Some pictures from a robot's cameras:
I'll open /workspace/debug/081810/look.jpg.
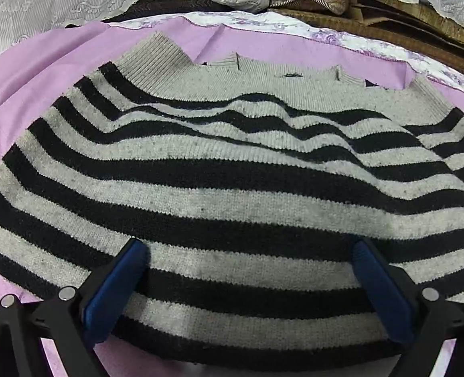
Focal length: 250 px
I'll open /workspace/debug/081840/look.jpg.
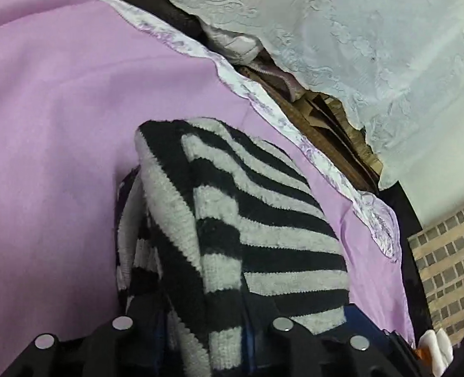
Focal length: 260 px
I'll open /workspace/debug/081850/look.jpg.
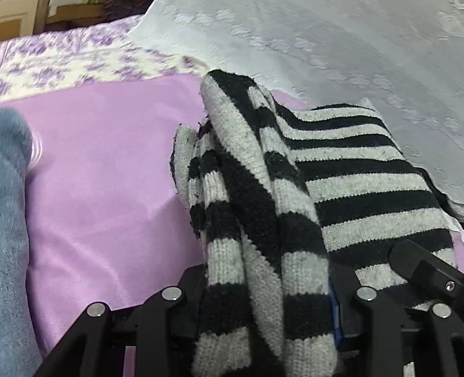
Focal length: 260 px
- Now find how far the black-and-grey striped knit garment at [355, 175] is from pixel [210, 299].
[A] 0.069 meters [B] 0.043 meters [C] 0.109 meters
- [C]
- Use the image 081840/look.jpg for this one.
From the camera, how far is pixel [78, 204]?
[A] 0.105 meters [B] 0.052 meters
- [A]
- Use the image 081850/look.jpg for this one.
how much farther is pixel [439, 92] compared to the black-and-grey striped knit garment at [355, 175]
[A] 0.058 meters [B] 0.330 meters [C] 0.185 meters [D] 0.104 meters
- [B]
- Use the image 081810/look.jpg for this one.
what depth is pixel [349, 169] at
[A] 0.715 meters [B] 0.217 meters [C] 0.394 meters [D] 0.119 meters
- [D]
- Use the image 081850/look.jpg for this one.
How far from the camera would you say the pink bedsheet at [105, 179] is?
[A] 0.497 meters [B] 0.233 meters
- [B]
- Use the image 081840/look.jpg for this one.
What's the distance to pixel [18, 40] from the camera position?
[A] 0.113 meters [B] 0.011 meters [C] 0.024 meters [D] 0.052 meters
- [A]
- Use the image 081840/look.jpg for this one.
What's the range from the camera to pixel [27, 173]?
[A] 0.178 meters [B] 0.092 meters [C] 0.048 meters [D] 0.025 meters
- [B]
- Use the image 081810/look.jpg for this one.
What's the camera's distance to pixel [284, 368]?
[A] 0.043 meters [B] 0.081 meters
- [B]
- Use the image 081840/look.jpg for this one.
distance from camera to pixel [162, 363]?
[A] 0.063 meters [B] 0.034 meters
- [A]
